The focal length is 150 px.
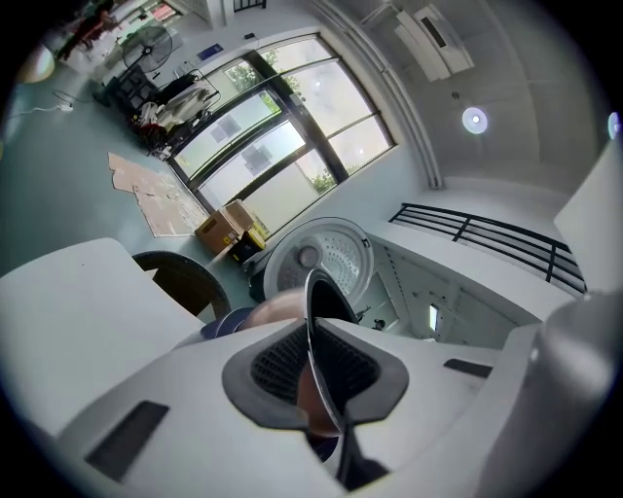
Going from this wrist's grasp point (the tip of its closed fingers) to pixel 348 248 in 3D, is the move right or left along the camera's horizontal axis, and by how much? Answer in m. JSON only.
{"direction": "right", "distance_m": 0.084}

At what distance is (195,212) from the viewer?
2.157 m

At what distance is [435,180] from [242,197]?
17.134 feet

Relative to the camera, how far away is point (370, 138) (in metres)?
3.216

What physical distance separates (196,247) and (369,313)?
547.7 cm

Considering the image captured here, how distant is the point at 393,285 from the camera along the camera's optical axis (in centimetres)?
474.0

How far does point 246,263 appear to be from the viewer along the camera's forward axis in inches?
108.58

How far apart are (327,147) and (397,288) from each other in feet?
16.719

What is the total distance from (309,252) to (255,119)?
352.0 centimetres

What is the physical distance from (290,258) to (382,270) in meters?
4.684

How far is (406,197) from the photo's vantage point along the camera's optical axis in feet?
12.347

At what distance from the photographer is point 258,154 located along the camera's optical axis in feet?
8.714

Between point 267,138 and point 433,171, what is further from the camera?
point 433,171

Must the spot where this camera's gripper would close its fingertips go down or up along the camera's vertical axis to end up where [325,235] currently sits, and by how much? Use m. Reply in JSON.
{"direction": "up", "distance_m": 0.078}

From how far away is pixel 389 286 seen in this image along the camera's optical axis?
15.385ft

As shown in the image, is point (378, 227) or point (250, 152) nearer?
point (250, 152)

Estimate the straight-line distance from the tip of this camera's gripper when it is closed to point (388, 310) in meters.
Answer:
6.538

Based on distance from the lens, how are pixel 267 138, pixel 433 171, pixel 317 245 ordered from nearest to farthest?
pixel 317 245 < pixel 267 138 < pixel 433 171

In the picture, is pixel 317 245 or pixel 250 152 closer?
pixel 317 245

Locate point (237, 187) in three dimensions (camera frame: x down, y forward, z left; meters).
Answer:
(-1.237, 2.739, 1.501)

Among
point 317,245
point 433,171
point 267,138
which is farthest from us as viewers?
point 433,171

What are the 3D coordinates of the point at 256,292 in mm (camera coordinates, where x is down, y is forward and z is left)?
(754, 2333, 895)

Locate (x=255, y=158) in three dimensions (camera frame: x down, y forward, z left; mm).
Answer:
(-1833, 2665, 1119)

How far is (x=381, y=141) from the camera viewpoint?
332.6 cm

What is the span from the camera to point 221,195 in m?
2.686

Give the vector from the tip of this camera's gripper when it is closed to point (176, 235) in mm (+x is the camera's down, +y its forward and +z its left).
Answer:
(-192, 1321, 1623)

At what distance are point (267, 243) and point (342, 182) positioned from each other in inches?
88.16
